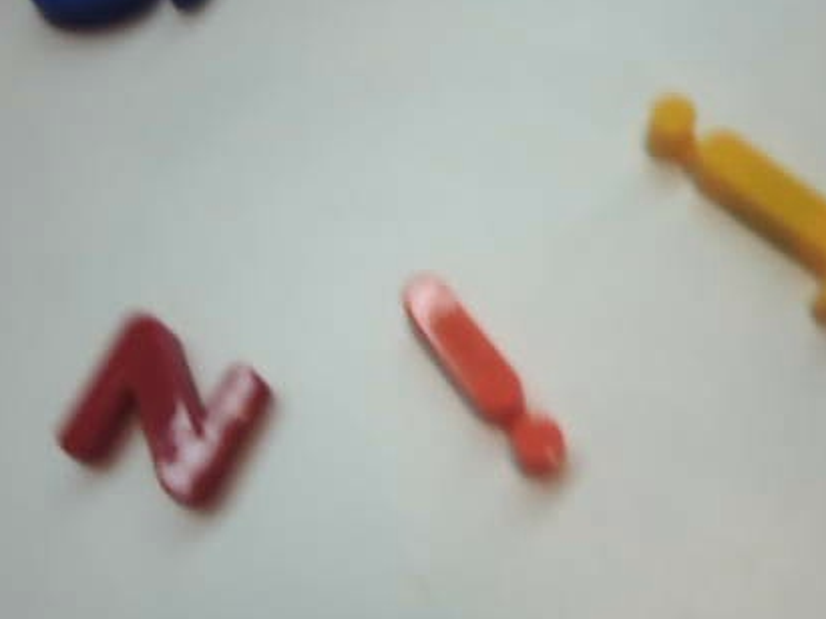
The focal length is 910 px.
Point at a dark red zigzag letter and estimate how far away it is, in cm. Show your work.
Location: (143, 374)
Opposite edges: (94, 377), (238, 453)
Size in pixels = √((238 - 94)² + (453 - 377)²) = 163 px
True size ≈ 2.3 cm
Distance = focal length · true size / size in pixels = 910 · 2.3 / 163 = 12.8 cm
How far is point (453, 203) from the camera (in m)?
0.139
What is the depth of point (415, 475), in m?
0.125
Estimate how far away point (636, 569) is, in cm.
11.9
